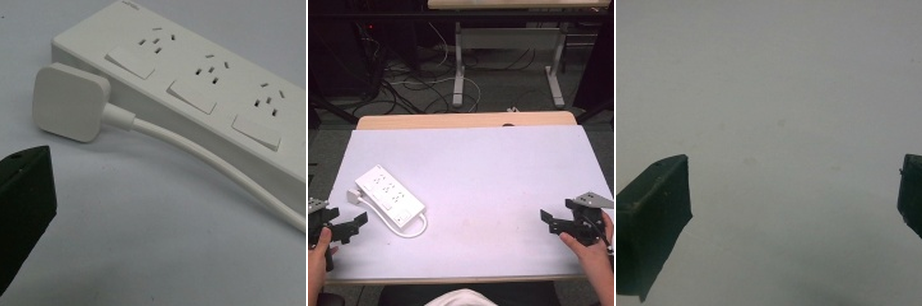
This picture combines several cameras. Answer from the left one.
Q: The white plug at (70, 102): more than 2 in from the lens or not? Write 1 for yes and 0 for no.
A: 1
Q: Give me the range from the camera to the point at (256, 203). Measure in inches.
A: 6.3
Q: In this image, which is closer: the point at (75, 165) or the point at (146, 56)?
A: point at (75, 165)
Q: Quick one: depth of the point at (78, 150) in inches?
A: 6.2
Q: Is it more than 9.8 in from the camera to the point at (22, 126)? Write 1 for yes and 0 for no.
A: 0
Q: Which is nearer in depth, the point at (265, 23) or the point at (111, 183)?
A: point at (111, 183)
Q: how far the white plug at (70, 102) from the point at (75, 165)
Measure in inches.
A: 1.3
